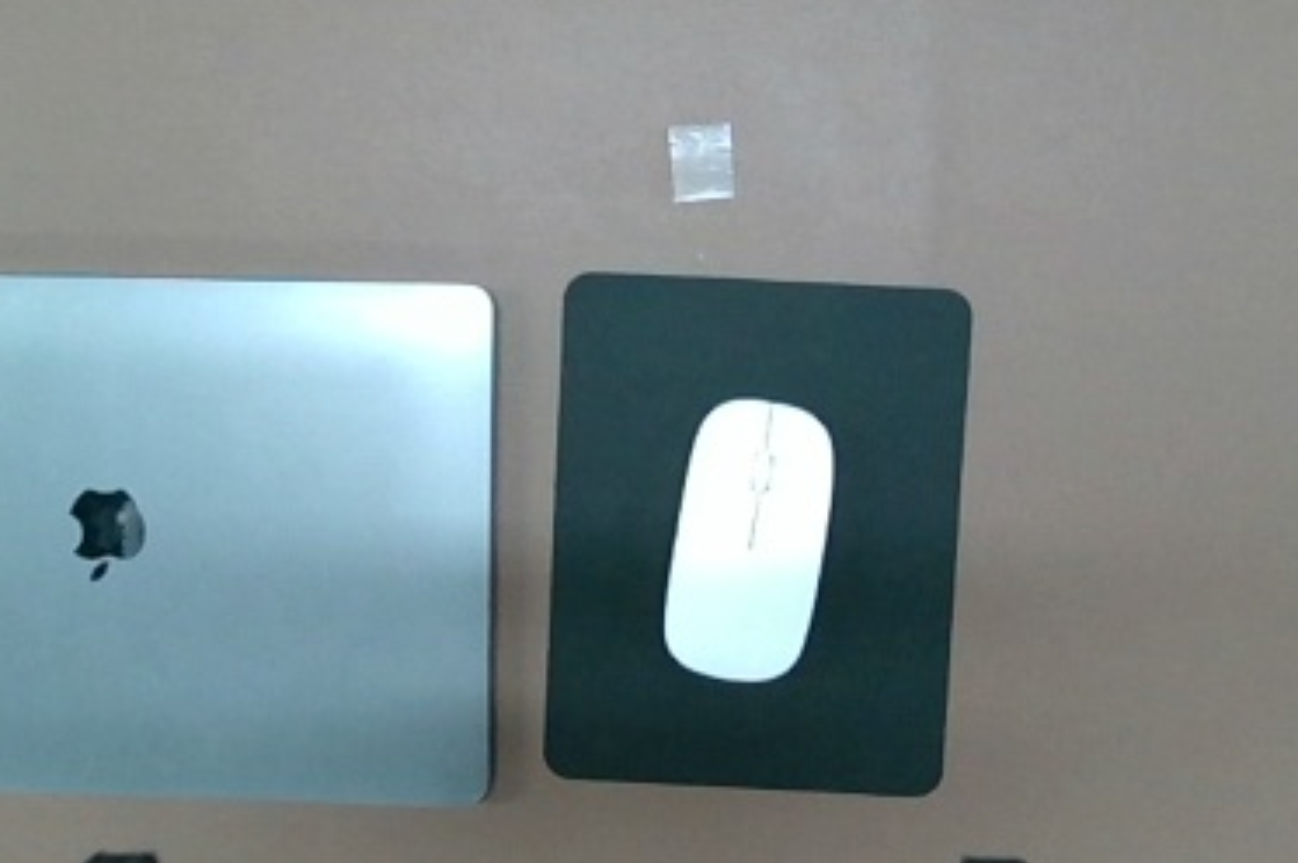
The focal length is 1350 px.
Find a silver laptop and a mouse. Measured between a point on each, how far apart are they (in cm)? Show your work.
Silver laptop: pixel (99, 537), depth ≈ 54.3 cm
Mouse: pixel (763, 461), depth ≈ 54.1 cm
Gap in the image plane ≈ 27.0 cm
Depth gap = 54.3 - 54.1 = 0.2 cm
Total distance = √(gap in the image plane² + depth gap²) = √(27.0² + 0.2²) = 27.0 cm
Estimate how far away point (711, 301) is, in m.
0.540
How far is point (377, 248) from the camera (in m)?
0.543
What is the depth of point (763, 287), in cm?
54.0
